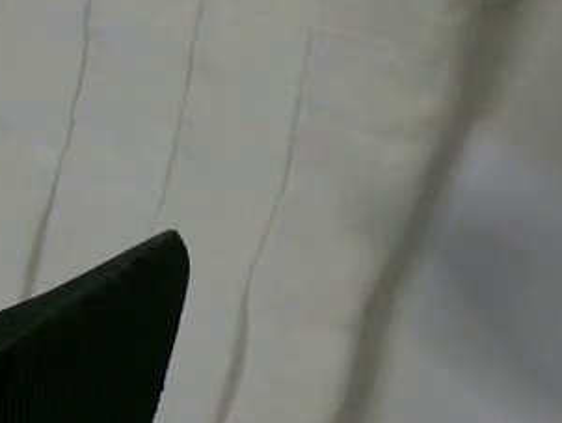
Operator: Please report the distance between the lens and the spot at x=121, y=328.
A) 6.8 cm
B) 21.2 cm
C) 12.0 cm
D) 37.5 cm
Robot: C)
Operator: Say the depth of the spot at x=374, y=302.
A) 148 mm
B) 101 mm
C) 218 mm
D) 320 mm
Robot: C)
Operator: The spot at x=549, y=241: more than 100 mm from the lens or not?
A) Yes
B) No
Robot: A)
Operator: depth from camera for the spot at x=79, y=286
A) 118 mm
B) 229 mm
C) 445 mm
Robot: A)
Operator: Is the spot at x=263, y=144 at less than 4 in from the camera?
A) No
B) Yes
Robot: A)
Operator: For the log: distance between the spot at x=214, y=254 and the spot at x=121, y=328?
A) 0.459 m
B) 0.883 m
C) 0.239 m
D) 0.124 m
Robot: D)
